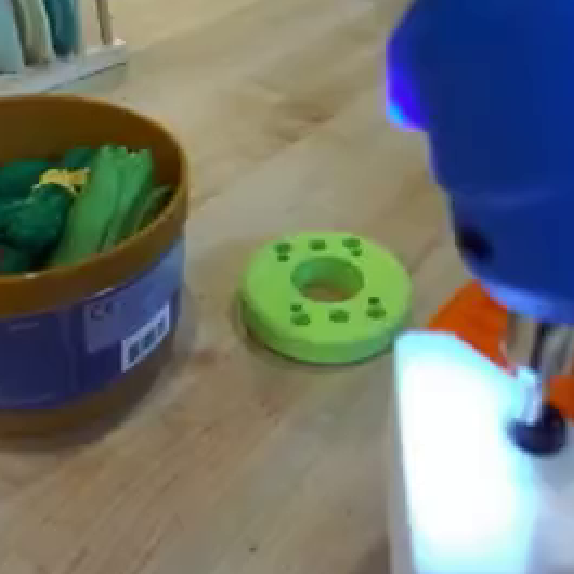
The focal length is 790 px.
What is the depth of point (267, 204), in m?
0.50
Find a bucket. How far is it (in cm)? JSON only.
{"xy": [24, 347], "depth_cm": 29.1}
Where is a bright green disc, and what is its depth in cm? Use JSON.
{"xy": [328, 282], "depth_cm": 42.7}
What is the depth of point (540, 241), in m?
0.13
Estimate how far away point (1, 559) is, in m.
0.29
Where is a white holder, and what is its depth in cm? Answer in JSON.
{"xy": [57, 72], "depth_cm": 58.4}
